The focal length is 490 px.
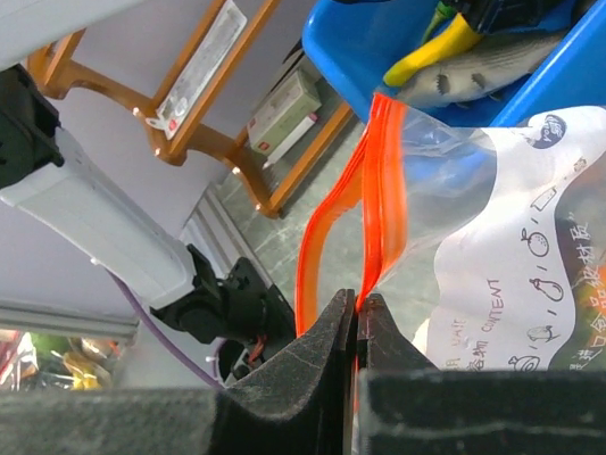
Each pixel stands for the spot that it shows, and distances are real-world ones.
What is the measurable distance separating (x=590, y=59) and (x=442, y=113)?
203 mm

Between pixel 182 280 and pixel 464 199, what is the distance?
412 mm

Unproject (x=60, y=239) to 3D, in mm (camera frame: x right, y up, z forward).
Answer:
(-359, -19, 802)

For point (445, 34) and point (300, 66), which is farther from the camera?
point (300, 66)

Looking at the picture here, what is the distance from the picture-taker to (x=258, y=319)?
2.030 ft

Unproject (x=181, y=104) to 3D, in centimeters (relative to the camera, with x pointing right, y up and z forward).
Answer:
(-14.6, 15.1, 63.9)

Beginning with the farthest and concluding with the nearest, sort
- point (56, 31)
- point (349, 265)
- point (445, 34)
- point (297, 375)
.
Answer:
1. point (349, 265)
2. point (445, 34)
3. point (56, 31)
4. point (297, 375)

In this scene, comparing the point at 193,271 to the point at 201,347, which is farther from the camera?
the point at 201,347

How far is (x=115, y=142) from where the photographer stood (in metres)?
0.773

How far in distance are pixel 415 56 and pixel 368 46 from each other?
0.073m

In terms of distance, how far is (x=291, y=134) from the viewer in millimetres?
677

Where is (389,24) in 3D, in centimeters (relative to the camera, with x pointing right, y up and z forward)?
(9.9, 23.1, 55.8)

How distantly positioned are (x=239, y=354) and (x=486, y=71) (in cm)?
45.7

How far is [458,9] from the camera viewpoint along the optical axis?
40.6 cm

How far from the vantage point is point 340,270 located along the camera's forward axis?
572 millimetres

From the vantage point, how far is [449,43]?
494 millimetres

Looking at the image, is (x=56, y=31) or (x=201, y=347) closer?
(x=56, y=31)

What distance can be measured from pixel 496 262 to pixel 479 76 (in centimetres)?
34.9

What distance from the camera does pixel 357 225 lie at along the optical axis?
1.878 ft

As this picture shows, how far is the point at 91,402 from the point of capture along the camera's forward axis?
0.037 metres

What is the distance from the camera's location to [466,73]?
45.8 cm

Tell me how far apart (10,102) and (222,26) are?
1.026 ft

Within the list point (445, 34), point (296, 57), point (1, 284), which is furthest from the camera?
point (1, 284)
